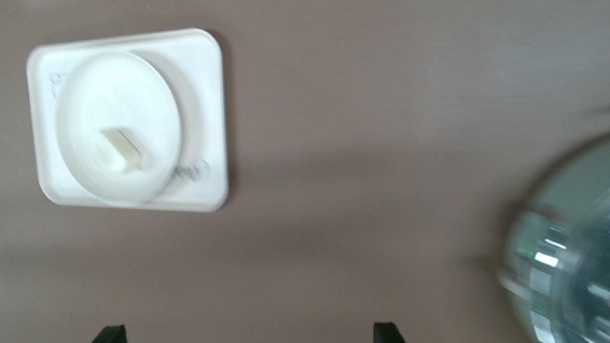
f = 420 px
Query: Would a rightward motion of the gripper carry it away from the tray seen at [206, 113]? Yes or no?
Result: Yes.
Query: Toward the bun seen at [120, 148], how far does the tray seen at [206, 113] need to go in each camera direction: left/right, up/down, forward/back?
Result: Left: 11.6 cm, down: 4.1 cm, forward: 2.4 cm.
